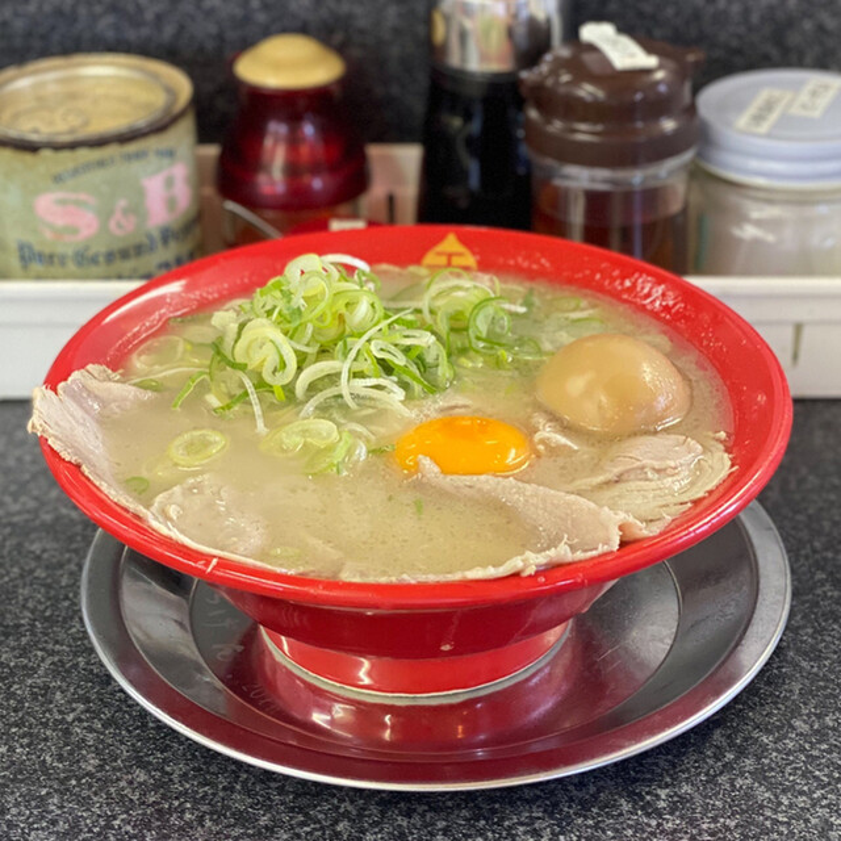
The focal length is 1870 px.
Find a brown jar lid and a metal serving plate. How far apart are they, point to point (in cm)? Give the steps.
Brown jar lid: at (610, 107), depth ≈ 70.5 cm
Metal serving plate: at (471, 735), depth ≈ 56.1 cm
Difference across the image ≈ 22.0 cm
Depth difference = 70.5 − 56.1 = 14.4 cm
Total distance = √(difference across the image² + depth difference²) = √(22.0² + 14.4²) = 26.3 cm
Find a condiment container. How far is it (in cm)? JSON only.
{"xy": [613, 142], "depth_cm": 71.0}
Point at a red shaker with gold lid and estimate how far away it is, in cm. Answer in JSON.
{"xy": [288, 142], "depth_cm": 76.4}
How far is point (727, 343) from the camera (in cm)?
60.9
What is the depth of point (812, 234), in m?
0.734
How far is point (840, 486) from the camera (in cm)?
69.8
